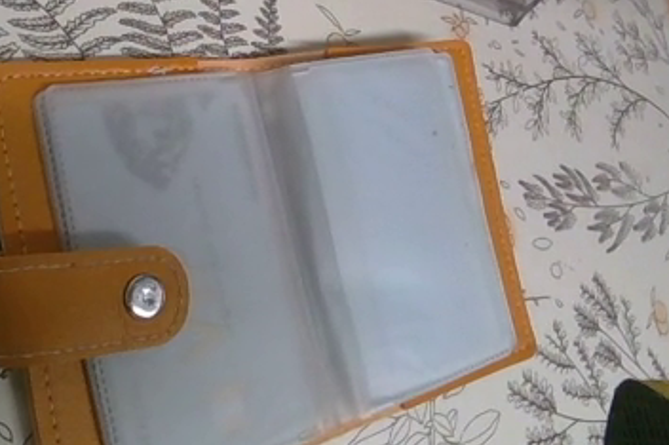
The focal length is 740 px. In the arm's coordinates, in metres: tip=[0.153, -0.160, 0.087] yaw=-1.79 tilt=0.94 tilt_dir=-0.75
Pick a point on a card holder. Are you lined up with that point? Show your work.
Card holder: pixel (305, 200)
Where the gripper would land, going straight down: (44, 410)
Gap right in the image ≈ 0.065 m
Gap up in the image ≈ 0.051 m
Image right, in the arm's axes = (cos(yaw), sin(yaw)) = (cos(-1.79), sin(-1.79)) = (-0.217, -0.976)
Image up, in the arm's axes = (-sin(yaw), cos(yaw)) = (0.976, -0.217)
Move = gap right × image right + gap up × image up = 0.065 × (-0.217, -0.976) + 0.051 × (0.976, -0.217) = (0.036, -0.075) m
New position = tip + move = (0.153, -0.160) + (0.036, -0.075) = (0.189, -0.235) m
Length of the move = √(0.036² + (-0.075)²) = 0.083 m
Lined up (within 0.02 m)? 0.083 ≥ 0.02, so no
